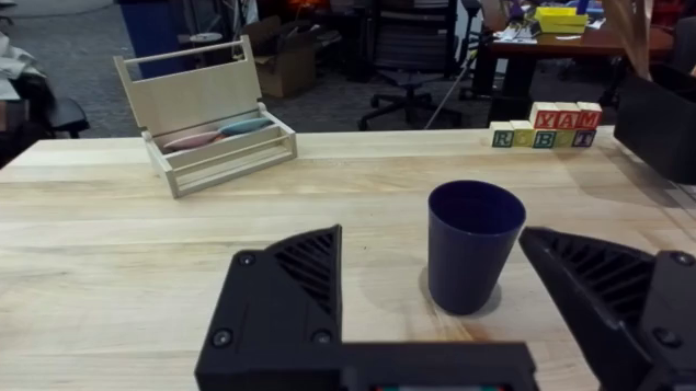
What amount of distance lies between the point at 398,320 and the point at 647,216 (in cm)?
33.9

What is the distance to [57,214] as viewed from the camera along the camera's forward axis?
49.4cm

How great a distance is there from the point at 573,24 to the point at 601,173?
1.302 meters

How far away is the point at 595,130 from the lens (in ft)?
1.974

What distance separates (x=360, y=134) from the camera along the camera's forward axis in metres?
0.668

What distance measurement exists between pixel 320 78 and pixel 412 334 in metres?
2.995

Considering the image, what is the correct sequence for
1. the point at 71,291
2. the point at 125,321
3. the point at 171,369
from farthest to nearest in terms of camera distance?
the point at 71,291
the point at 125,321
the point at 171,369

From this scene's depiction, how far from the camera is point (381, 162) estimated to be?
58.5 centimetres

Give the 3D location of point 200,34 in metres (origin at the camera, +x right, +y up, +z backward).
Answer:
(-0.989, 1.076, -2.672)

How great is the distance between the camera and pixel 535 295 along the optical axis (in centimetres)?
37.6

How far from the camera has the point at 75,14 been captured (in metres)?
4.743

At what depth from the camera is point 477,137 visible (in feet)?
2.114

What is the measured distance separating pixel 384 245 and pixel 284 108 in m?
2.362

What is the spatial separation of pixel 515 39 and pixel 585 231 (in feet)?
4.251

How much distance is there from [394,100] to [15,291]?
225.3 centimetres

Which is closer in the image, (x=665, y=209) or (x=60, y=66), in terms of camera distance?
(x=665, y=209)

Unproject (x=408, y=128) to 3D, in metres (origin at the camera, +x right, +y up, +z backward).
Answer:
(0.345, 0.382, -2.291)

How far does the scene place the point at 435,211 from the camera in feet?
1.142

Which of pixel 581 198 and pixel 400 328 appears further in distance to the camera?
pixel 581 198

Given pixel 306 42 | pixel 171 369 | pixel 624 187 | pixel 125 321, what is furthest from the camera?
pixel 306 42

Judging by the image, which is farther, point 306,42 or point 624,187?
point 306,42

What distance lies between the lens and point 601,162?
0.574 metres

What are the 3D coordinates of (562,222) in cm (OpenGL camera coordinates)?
(24.8, -3.2, -46.2)
